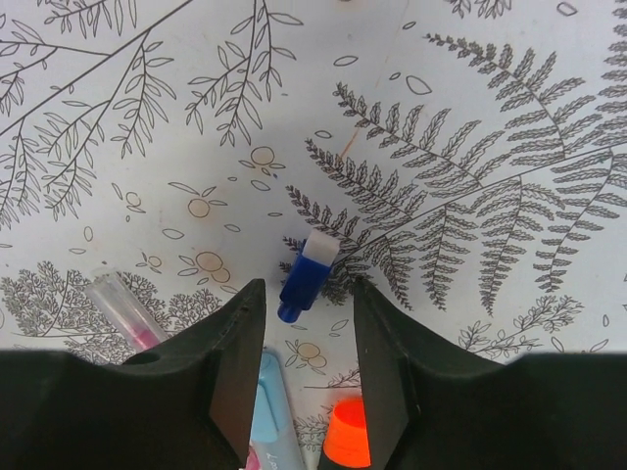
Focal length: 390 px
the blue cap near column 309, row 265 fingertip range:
1.2 centimetres
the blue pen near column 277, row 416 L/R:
left
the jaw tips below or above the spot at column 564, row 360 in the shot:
above
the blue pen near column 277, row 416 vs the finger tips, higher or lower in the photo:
lower
